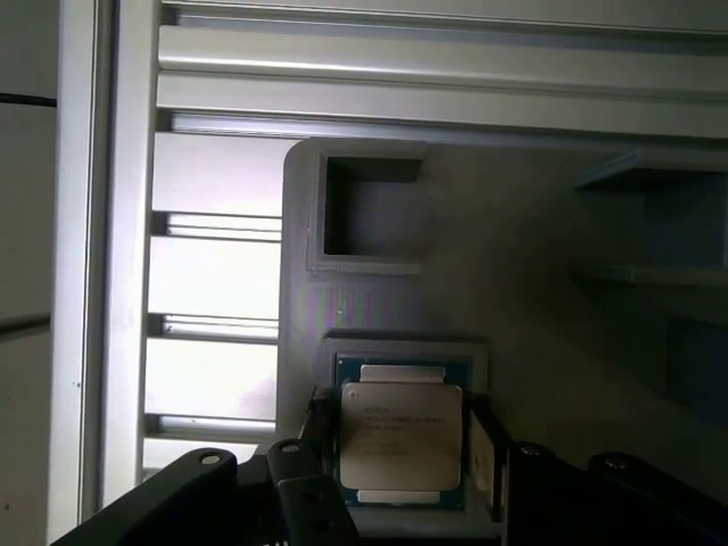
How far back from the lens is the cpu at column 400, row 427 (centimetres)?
About 15.5 centimetres from the camera.
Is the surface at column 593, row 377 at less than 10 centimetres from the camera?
no
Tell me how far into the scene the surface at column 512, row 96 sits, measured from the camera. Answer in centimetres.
17.1 centimetres from the camera.
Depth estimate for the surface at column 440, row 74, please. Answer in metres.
About 0.171 metres.
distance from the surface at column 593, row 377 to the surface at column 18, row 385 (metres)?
About 1.228 metres apart.
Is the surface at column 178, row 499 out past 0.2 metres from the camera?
no
